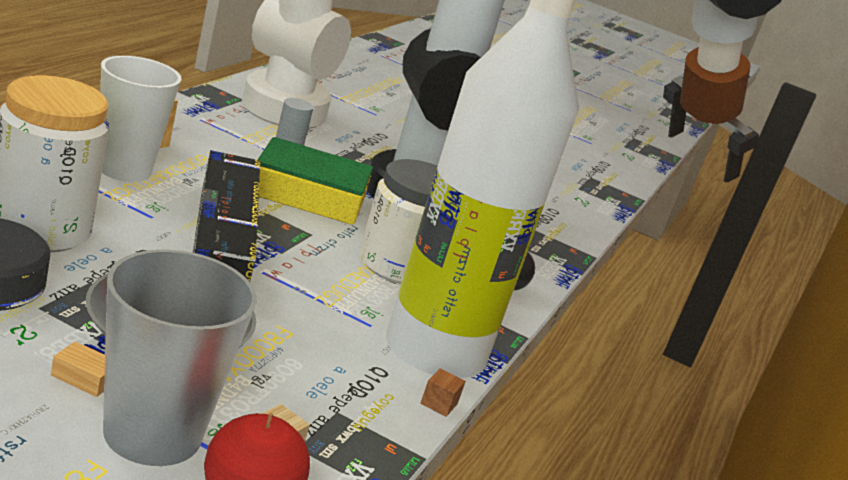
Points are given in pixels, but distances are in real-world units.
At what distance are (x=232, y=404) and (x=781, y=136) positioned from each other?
1.91 m

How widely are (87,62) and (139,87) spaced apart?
98.70 inches

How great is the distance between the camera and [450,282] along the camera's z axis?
2.754ft

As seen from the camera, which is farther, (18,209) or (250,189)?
(250,189)

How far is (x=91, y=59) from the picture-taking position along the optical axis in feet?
11.00

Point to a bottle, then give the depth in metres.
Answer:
(487,196), 0.806 metres

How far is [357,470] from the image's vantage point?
0.74m

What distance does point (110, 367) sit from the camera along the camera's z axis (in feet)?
2.19

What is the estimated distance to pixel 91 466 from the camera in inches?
26.58

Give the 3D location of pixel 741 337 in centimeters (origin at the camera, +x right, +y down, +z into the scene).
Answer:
(83.8, 25.7, 289.0)

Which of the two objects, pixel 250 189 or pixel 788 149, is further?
pixel 788 149

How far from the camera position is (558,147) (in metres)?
0.81

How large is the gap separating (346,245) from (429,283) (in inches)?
7.89

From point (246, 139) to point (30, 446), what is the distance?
1.853 feet

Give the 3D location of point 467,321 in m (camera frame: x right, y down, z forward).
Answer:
(0.034, 0.064, 0.853)

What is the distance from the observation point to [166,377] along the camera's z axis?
650 mm

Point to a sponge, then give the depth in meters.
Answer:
(313, 180), 1.055 meters

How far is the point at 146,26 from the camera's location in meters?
3.76

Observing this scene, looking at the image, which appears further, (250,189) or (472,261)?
(250,189)
